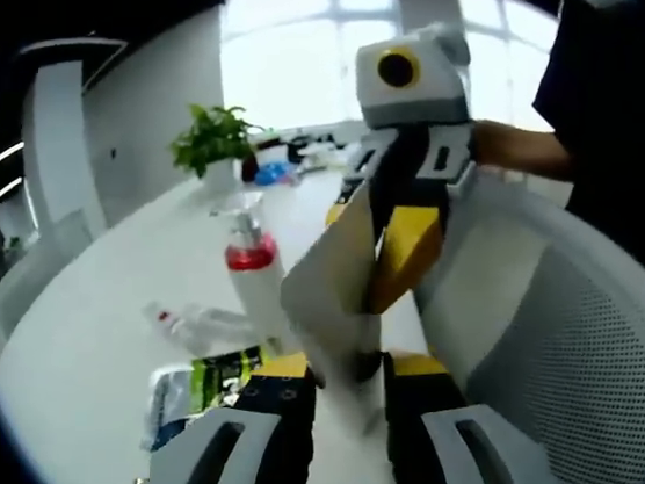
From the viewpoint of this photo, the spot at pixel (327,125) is 203.7 cm away.
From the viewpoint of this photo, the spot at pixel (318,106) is 198.3 cm away.
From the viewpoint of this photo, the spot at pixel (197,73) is 174.3 cm away.
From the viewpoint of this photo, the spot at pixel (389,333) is 24.6 cm away.
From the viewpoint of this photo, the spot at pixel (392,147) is 14.6 cm away.
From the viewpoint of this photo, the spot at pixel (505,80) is 163.4 cm away.
